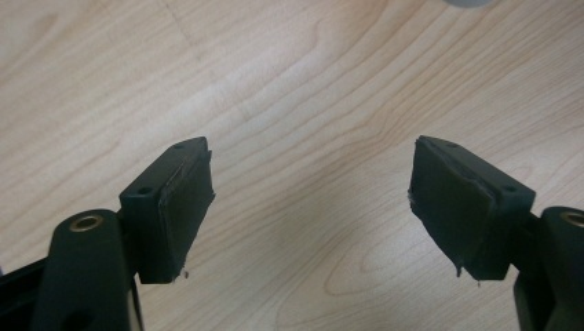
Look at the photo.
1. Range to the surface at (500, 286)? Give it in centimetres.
Estimated at 15.1 centimetres.
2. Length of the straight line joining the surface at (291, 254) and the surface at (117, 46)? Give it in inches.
Approximately 6.3 inches.
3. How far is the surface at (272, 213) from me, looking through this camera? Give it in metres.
Somewhere near 0.162 metres.
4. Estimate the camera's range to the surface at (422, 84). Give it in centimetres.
Estimated at 16.8 centimetres.
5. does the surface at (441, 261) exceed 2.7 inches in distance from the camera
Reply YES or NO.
YES
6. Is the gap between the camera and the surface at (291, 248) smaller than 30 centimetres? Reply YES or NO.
YES
